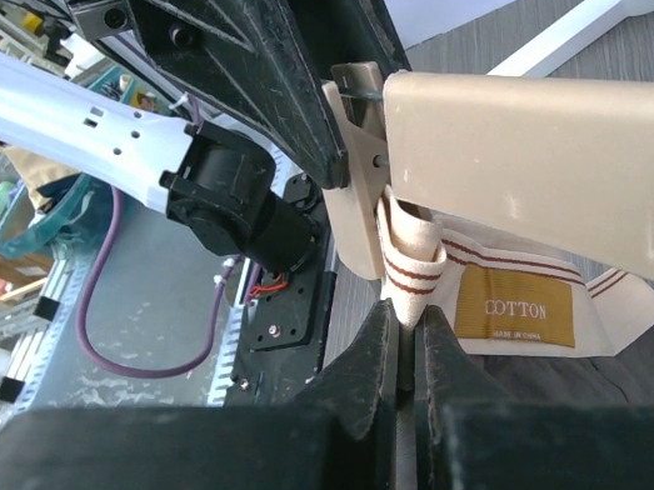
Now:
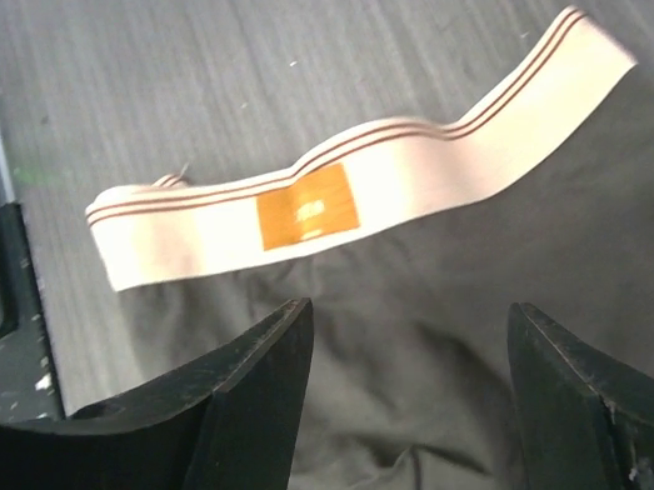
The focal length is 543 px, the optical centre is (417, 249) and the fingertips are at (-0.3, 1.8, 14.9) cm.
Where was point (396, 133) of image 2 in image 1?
[579, 280]
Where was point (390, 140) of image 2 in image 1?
[578, 284]
